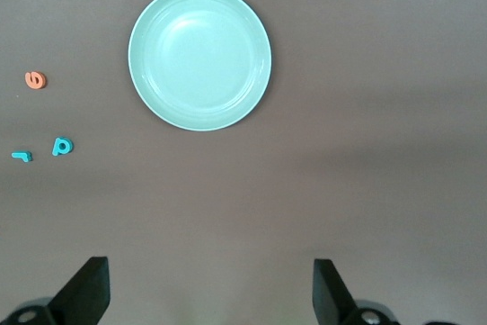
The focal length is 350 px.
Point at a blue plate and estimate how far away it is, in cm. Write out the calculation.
Location: (200, 52)
Endpoints: (128, 58), (270, 58)
Span in pixels = 270 - 128 = 142 px
Real span: about 19.7 cm
Depth = focal length * real span / span in pixels = 350 * 19.7 / 142 = 48.6 cm
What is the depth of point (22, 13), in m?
0.49
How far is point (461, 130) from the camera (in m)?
0.53
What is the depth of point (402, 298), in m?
0.63
